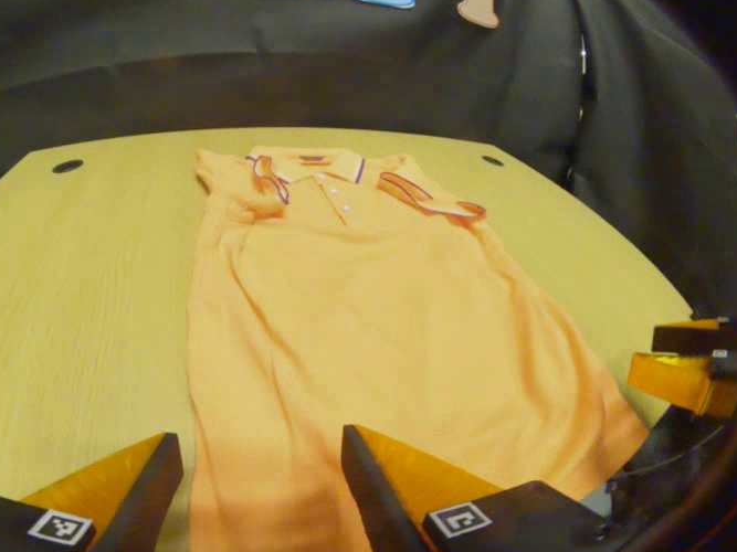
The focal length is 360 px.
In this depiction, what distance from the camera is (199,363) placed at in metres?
0.209

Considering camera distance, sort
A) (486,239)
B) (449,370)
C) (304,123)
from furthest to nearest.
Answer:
1. (304,123)
2. (486,239)
3. (449,370)

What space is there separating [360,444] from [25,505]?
122 mm

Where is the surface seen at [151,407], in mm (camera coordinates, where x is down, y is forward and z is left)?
(97, 176, 130)

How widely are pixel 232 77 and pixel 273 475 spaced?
0.753 meters

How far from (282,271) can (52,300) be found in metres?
0.210

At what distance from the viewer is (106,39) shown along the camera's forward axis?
40.7 cm

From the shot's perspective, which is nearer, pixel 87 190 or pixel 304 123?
pixel 87 190

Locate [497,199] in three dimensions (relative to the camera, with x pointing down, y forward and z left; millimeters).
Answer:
(-141, 560, -226)

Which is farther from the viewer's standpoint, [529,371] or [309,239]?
[309,239]

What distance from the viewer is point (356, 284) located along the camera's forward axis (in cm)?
31.0

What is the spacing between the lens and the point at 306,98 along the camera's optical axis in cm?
65.8

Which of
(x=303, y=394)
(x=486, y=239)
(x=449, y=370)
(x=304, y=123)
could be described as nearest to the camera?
(x=303, y=394)

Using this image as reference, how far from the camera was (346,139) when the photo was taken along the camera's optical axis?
2.138 feet

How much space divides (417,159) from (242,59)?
0.417m

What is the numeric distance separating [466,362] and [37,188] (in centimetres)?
61.2

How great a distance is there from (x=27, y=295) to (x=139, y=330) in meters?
0.132

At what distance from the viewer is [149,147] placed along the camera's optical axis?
49.9cm

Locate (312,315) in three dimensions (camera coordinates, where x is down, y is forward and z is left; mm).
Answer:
(35, 271, 43)

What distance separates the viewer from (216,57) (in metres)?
0.538

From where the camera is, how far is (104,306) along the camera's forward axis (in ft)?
0.734

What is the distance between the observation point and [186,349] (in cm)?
21.8

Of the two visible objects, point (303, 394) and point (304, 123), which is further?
point (304, 123)
